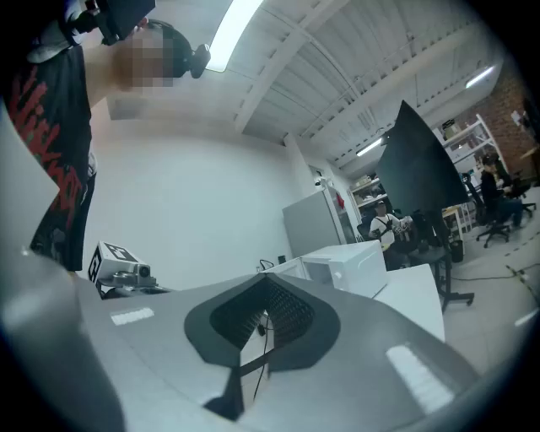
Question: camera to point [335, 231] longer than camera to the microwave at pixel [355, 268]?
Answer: yep

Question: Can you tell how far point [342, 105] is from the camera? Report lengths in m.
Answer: approx. 1.713 m

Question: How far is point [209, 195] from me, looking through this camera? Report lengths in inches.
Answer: approx. 46.4 in

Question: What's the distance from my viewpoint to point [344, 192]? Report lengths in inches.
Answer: approx. 122.9 in

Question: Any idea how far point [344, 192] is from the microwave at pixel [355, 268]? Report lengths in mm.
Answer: approx. 3210 mm

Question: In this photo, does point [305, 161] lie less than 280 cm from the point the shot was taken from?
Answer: yep

